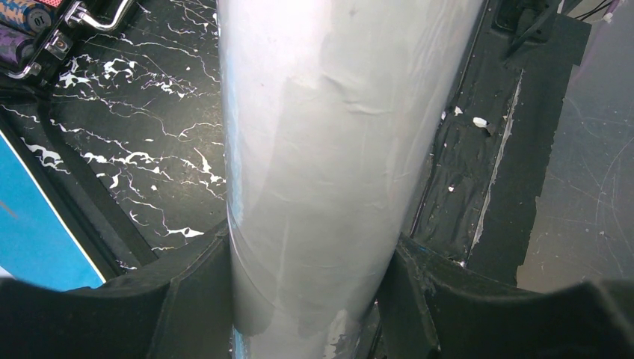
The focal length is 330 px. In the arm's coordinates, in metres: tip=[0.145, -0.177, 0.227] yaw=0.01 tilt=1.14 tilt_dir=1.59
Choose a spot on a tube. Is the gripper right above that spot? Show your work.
Tube: at (339, 66)
Spot straight below the gripper: (306, 221)
Error right in the image ≈ 0.009 m
Error up in the image ≈ 0.017 m
Image right, in the arm's axes = (cos(yaw), sin(yaw)) = (cos(0.01), sin(0.01)) = (1.000, 0.010)
Image up, in the arm's axes = (-sin(yaw), cos(yaw)) = (-0.010, 1.000)
Move = error right × image right + error up × image up = 0.009 × (1.000, 0.010) + 0.017 × (-0.010, 1.000) = (0.009, 0.017) m
Goal = tip + move = (0.145, -0.177) + (0.009, 0.017) = (0.154, -0.160) m
Length of the move = √(0.009² + 0.017²) = 0.019 m
Lined up (within 0.02 m)? 0.019 < 0.02, so yes
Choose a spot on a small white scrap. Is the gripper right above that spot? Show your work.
Small white scrap: at (481, 123)
Spot straight below the gripper: (306, 221)
Error right in the image ≈ 0.200 m
Error up in the image ≈ 0.147 m
Image right, in the arm's axes = (cos(yaw), sin(yaw)) = (cos(0.01), sin(0.01)) = (1.000, 0.010)
Image up, in the arm's axes = (-sin(yaw), cos(yaw)) = (-0.010, 1.000)
Move = error right × image right + error up × image up = 0.200 × (1.000, 0.010) + 0.147 × (-0.010, 1.000) = (0.199, 0.149) m
Goal = tip + move = (0.145, -0.177) + (0.199, 0.149) = (0.344, -0.028) m
Length of the move = √(0.199² + 0.149²) = 0.249 m
Lined up (within 0.02 m)? 0.249 ≥ 0.02, so no
